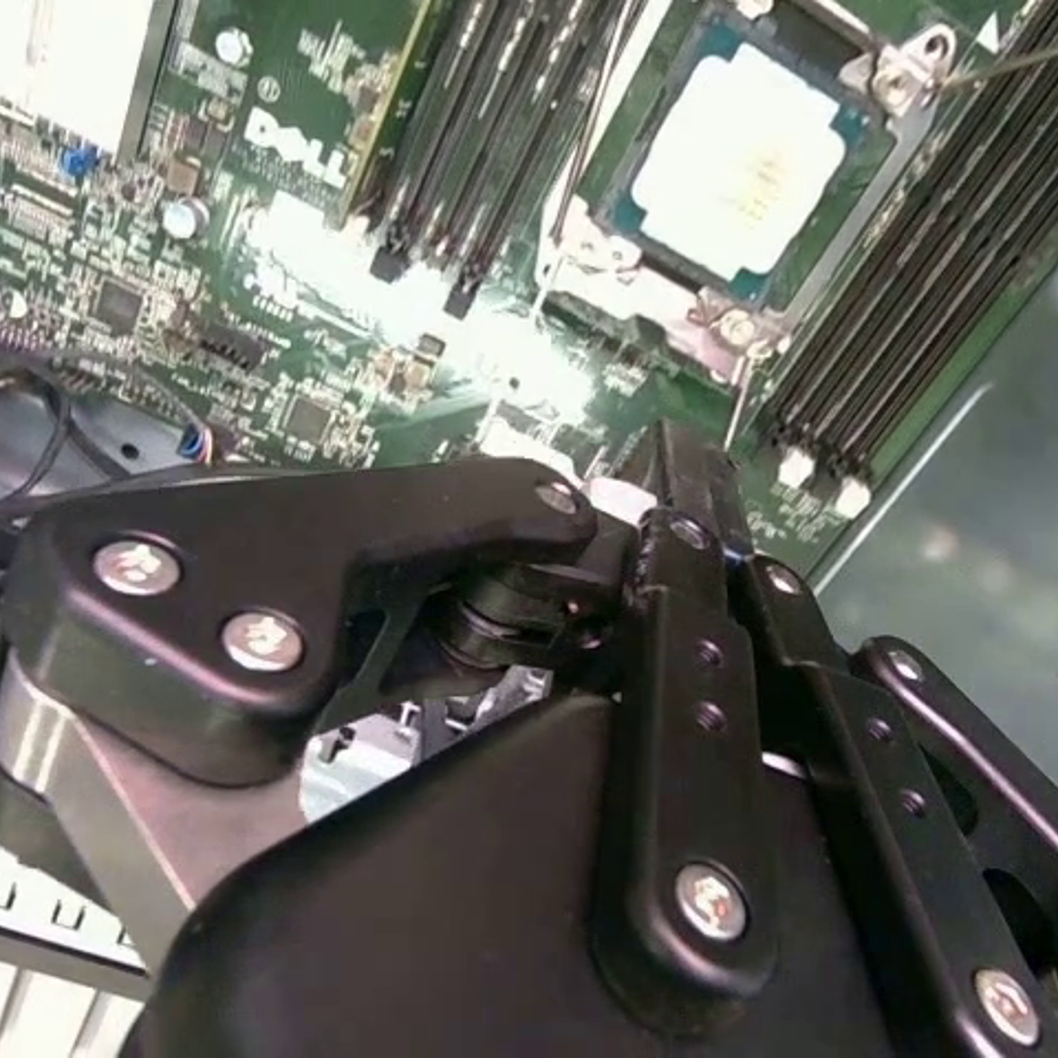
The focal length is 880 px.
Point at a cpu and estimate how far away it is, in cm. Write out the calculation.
Pixel: (743, 157)
Endpoints: (667, 121), (812, 208)
Span in pixels = √((812 - 667)² + (208 - 121)²) = 169 px
Actual span ≈ 4.3 cm
Depth = focal length · actual span / span in pixels = 880 · 4.3 / 169 = 22.4 cm
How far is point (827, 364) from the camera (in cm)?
25.1
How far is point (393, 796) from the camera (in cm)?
6.8
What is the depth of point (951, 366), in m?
0.254
